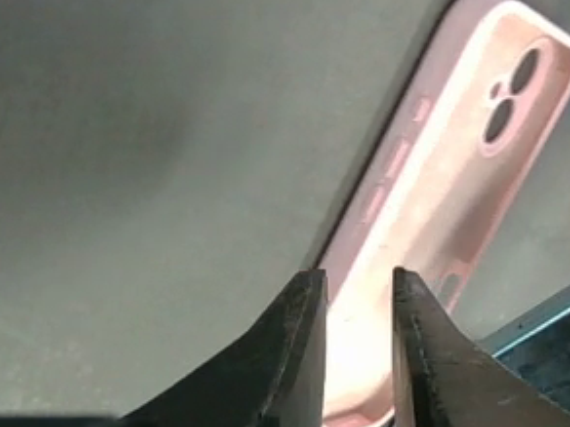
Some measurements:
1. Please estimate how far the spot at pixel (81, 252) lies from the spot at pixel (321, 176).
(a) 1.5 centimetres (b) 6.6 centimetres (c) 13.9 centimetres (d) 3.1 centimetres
(b)
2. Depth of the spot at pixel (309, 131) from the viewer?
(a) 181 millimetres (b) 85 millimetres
(a)
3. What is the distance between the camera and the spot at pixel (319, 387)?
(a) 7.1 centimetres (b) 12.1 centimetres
(b)
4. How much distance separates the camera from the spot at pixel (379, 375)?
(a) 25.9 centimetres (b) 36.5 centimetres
(a)
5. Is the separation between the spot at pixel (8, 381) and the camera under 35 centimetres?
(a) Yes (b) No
(a)
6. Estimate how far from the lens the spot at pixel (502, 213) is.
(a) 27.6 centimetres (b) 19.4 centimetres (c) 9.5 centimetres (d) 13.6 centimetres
(a)
